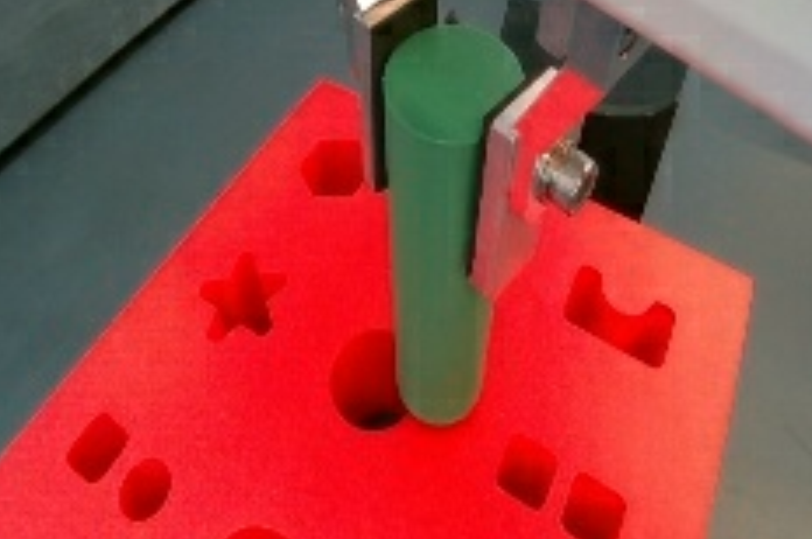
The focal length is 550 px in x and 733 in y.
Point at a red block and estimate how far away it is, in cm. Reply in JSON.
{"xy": [288, 481], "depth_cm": 19.2}
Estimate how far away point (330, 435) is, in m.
0.200
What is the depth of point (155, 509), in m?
0.207
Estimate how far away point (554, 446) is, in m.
0.196
